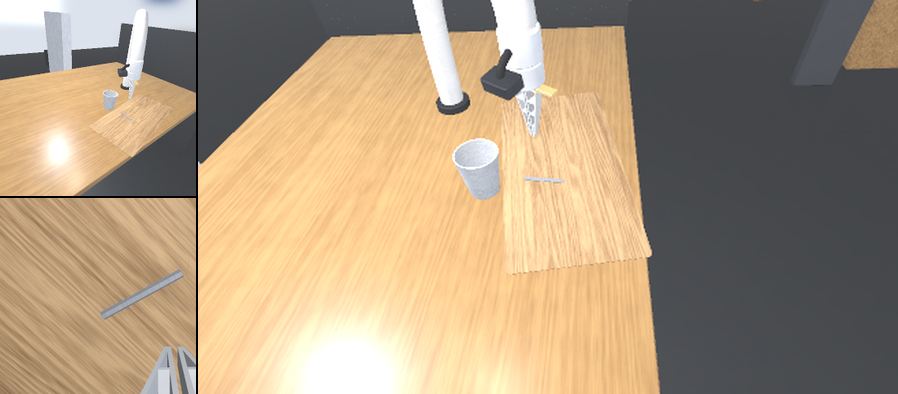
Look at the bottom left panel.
* **pixel [28, 238] depth from viewpoint (cm):** 26.3
* **pixel [109, 281] depth (cm):** 25.9
* **3D distance between pixel [49, 238] and pixel [175, 355] (cm):** 16.2
* **distance pixel [28, 238] to pixel [109, 281] (cm):** 8.2
